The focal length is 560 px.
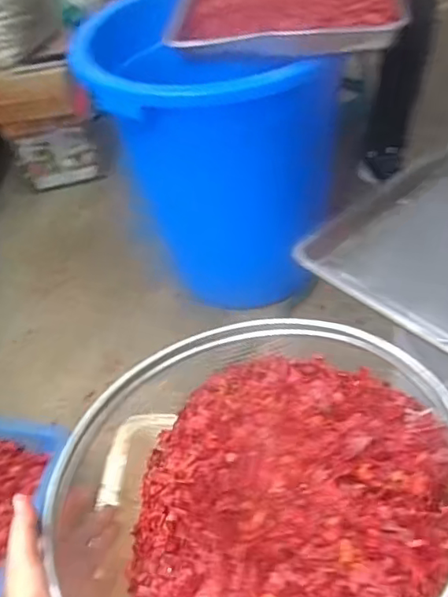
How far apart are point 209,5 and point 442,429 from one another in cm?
92.0

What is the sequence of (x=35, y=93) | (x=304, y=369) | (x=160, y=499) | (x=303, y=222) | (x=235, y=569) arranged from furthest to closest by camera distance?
(x=35, y=93), (x=303, y=222), (x=304, y=369), (x=160, y=499), (x=235, y=569)

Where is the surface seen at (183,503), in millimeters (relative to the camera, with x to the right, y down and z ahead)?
(-39, 198, 517)

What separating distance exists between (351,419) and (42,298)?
1.191m

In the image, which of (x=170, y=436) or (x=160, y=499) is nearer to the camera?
(x=160, y=499)

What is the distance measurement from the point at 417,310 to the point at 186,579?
0.559m

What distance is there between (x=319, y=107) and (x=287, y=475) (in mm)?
862

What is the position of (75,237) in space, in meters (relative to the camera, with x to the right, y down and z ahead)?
(-0.426, -0.168, 1.689)

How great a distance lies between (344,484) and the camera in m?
0.488

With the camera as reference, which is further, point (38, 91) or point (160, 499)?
point (38, 91)

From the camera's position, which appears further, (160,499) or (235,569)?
(160,499)

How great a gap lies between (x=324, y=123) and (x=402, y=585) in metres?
0.971

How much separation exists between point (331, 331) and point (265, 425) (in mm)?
122

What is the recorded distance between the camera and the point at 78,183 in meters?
1.861

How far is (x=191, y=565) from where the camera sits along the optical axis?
47.3 cm

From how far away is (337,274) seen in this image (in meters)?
0.817

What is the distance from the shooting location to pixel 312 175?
1256 millimetres

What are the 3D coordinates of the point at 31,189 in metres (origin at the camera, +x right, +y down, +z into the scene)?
(-0.600, -0.330, 1.866)

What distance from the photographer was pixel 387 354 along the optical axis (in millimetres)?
553

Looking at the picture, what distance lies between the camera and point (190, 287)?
4.627 feet

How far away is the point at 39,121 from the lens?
5.950 ft

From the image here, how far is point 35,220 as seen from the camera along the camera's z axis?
5.797ft

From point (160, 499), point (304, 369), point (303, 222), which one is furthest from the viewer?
point (303, 222)
